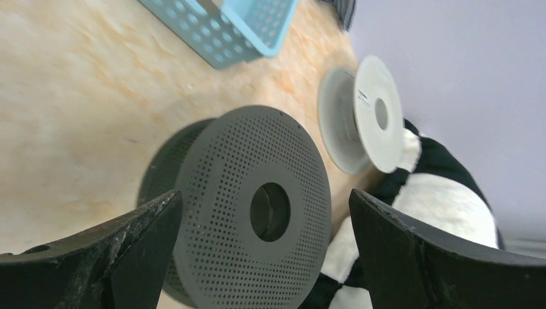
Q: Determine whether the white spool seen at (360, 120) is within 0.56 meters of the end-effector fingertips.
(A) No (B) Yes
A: B
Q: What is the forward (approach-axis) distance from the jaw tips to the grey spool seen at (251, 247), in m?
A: 0.012 meters
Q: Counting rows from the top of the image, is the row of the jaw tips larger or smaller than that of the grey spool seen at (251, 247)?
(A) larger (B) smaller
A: B
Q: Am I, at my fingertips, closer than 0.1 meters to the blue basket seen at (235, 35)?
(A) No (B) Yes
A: A
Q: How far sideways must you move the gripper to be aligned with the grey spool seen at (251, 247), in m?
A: 0.014 meters left
